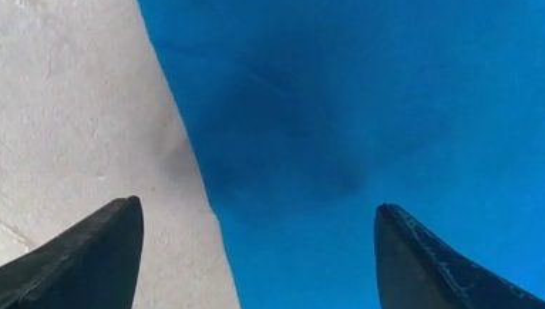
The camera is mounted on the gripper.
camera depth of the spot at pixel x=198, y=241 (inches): 7.1
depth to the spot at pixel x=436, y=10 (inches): 5.2
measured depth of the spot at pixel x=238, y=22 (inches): 5.3
